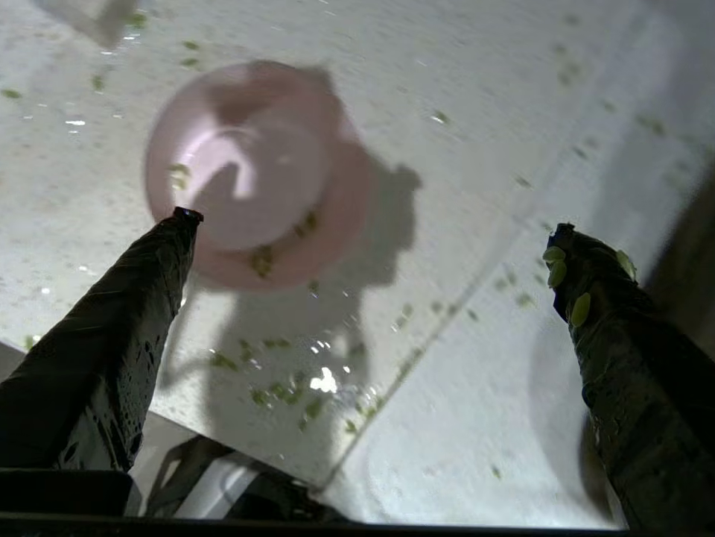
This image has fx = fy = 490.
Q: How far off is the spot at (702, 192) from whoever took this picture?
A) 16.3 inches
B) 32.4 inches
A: A)
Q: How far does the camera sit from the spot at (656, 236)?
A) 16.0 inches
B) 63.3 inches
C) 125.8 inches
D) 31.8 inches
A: A)
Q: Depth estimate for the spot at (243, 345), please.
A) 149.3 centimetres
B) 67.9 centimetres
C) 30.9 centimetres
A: C)
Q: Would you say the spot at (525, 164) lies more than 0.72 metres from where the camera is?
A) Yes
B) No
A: B)
